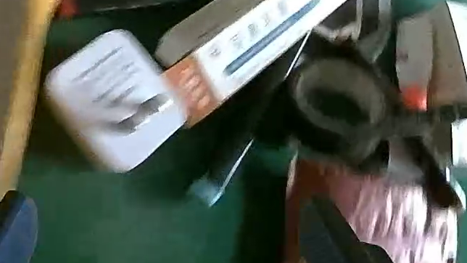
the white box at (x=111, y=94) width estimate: 4.5 centimeters
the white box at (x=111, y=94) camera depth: 17.4 centimeters
